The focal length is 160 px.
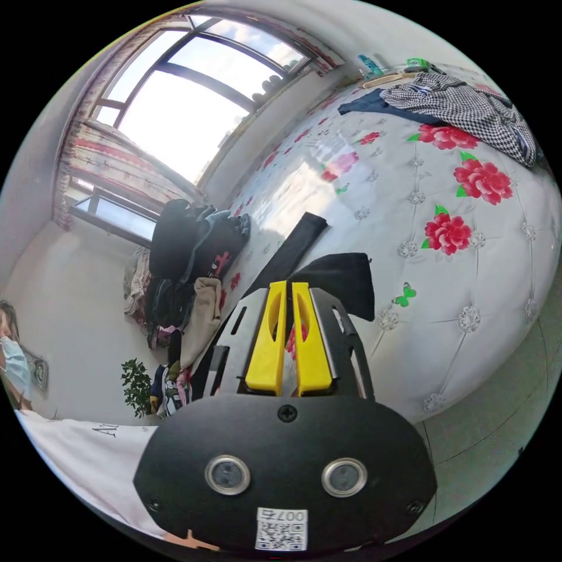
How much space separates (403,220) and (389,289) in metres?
0.130

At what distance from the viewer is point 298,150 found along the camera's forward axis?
74.2cm

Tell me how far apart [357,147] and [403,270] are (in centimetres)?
46.2

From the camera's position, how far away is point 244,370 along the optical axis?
0.209ft

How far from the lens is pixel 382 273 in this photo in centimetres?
23.6

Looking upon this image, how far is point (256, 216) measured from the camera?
77.9cm

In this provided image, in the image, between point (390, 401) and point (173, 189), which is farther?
point (173, 189)

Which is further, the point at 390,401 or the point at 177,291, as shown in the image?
the point at 177,291

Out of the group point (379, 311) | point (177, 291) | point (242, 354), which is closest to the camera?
point (242, 354)

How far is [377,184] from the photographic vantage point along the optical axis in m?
0.290

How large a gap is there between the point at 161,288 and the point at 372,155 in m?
1.111

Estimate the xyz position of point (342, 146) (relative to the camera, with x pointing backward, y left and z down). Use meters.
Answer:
(-0.444, -0.221, -0.512)

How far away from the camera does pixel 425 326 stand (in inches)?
6.40

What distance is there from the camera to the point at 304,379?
0.060 metres

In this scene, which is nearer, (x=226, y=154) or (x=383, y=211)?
(x=383, y=211)

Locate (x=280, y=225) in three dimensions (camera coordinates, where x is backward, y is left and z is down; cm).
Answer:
(-55.4, 0.5, -21.7)

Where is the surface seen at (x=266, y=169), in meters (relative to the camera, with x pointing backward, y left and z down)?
(-1.046, 0.121, -0.878)

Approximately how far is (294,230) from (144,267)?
5.105ft

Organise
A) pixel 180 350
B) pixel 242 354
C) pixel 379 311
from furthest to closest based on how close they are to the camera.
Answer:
pixel 180 350
pixel 379 311
pixel 242 354

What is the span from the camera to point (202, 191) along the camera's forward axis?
1375 mm

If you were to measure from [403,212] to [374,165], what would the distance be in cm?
19.2

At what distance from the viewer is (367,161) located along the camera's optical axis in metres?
0.332

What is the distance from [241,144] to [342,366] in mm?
1808
